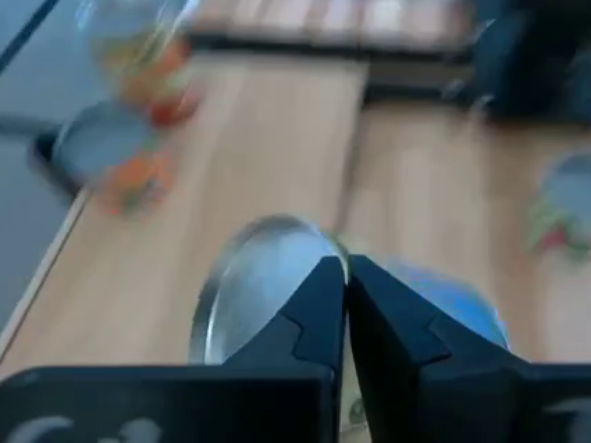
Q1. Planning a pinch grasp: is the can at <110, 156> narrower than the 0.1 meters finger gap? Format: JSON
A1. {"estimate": true}

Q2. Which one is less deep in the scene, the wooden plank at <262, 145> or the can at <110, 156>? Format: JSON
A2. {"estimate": "can"}

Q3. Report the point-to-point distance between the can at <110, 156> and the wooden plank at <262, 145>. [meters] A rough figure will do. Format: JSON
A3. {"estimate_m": 0.12}

